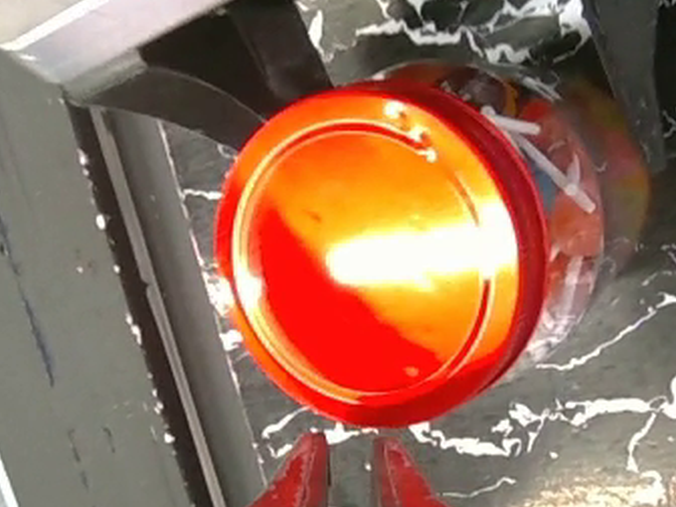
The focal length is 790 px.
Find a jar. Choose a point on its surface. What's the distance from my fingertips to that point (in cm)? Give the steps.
Where the fingertips would meet: pixel (348, 451), depth ~ 14.9 cm
Jar: pixel (423, 220), depth ~ 13.7 cm
Ahead = object depth - fingertip depth = 13.7 - 14.9 = -1.2 cm
Right of the fingertips ~ 1.3 cm
Down from the fingertips ~ -4.2 cm
Distance = sqrt(ahead**2 + right**2 + down**2) = sqrt((-1.2)**2 + 1.3**2 + (-4.2)**2) = 4.6 cm
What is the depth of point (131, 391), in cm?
36.0
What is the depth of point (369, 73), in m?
0.269
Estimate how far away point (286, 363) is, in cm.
15.8
